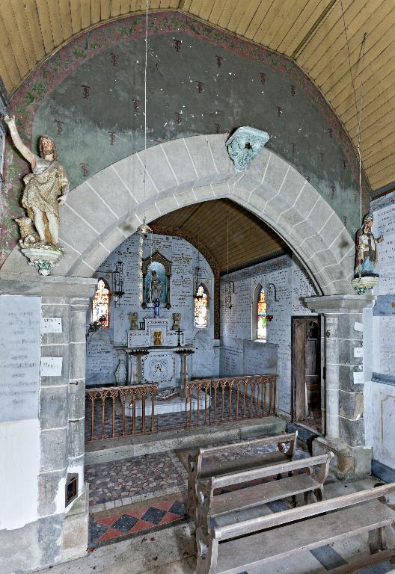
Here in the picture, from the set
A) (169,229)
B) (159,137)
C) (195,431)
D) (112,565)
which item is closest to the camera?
(112,565)

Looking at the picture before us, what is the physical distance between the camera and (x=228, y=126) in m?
4.50

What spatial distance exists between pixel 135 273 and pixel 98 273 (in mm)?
1122

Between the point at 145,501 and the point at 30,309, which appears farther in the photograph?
the point at 145,501

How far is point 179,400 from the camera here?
26.3ft

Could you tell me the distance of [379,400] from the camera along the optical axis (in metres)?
5.07

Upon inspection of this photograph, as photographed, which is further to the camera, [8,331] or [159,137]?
[159,137]

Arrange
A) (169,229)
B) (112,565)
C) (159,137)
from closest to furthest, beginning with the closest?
1. (112,565)
2. (159,137)
3. (169,229)

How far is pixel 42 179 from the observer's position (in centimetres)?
333

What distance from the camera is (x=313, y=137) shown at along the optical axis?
515 centimetres

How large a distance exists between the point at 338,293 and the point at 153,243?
271 inches

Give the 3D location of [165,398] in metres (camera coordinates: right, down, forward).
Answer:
(-0.78, 2.74, 8.20)

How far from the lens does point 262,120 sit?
4.75 m

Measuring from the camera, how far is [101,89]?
152 inches

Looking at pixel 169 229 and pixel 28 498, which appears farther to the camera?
pixel 169 229

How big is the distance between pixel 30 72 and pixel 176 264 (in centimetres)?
784

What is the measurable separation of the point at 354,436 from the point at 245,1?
6.14 m

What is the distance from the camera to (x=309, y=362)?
8656 mm

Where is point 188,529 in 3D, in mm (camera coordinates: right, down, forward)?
(-107, 2778, 3824)

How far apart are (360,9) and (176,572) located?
640 cm

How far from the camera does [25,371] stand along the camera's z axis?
3393mm

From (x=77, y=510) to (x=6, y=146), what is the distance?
12.7 feet

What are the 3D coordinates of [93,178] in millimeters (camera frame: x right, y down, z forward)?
(-1163, -1222, 3752)
